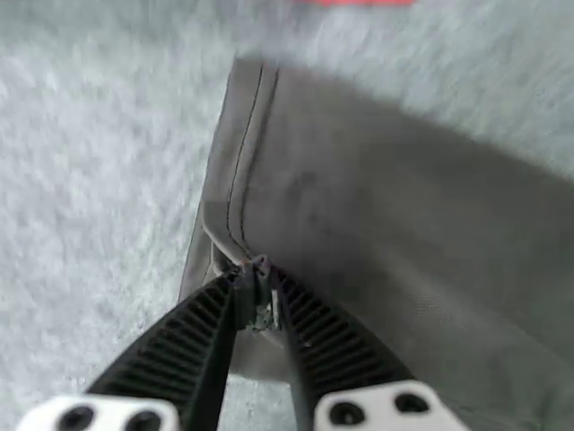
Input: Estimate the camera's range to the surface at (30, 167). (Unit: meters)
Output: 0.187 meters
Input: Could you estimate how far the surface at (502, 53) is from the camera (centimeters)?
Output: 16.8 centimeters
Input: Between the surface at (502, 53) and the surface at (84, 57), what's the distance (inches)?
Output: 6.7 inches
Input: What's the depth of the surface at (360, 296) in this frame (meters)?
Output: 0.199 meters
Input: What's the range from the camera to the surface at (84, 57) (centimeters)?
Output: 16.8 centimeters
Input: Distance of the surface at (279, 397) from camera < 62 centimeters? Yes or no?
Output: yes
